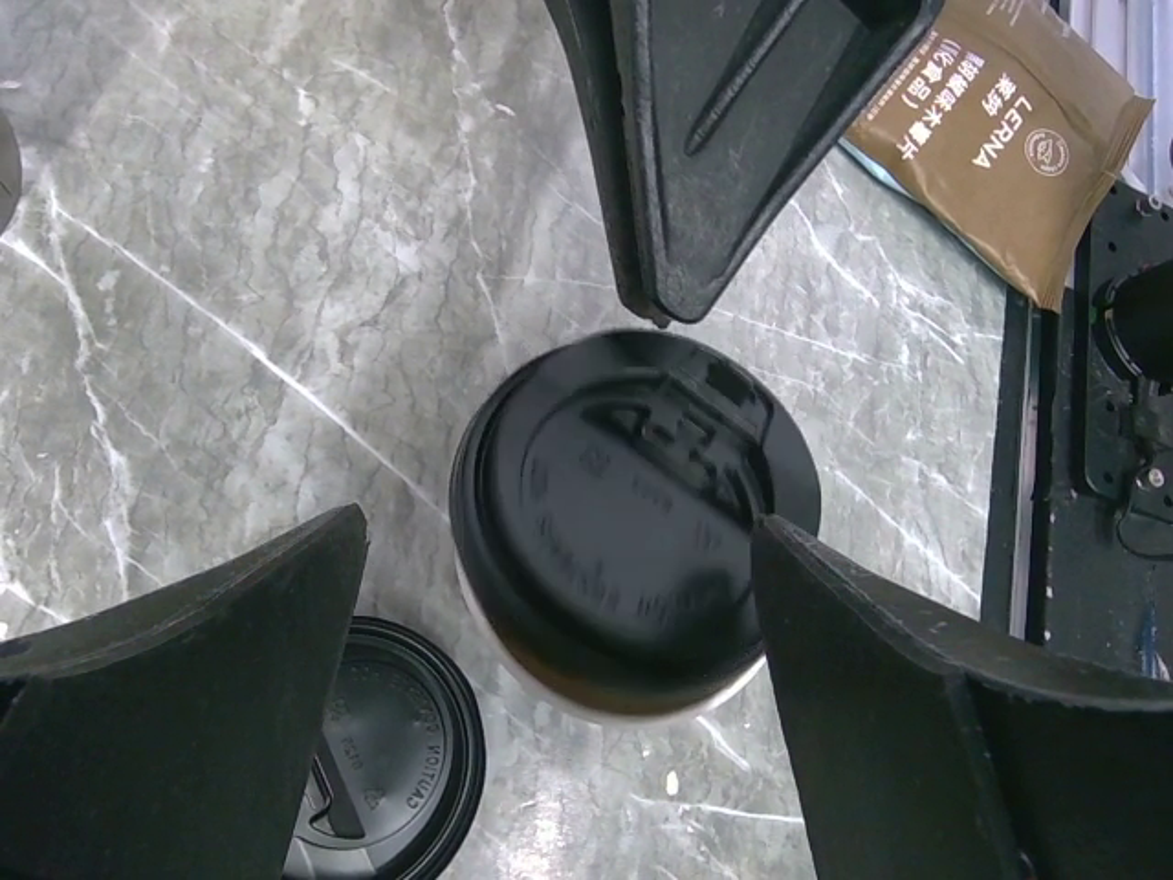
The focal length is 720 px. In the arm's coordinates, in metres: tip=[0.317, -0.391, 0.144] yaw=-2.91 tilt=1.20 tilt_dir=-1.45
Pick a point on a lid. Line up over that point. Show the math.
Lid: pixel (616, 475)
Where the gripper would land: (555, 529)
Gap right in the image ≈ 0.013 m
Gap up in the image ≈ 0.012 m
Image right, in the arm's axes = (cos(yaw), sin(yaw)) = (cos(-2.91), sin(-2.91)) = (-0.973, -0.230)
Image up, in the arm's axes = (-sin(yaw), cos(yaw)) = (0.230, -0.973)
Move = gap right · image right + gap up · image up = 0.013 · (-0.973, -0.230) + 0.012 · (0.230, -0.973) = (-0.010, -0.015) m
Target = tip + move = (0.317, -0.391) + (-0.010, -0.015) = (0.307, -0.406) m
Length of the move = √((-0.010)² + (-0.015)²) = 0.018 m
Lined up before moving (within 0.02 m)? 0.018 < 0.02, so yes
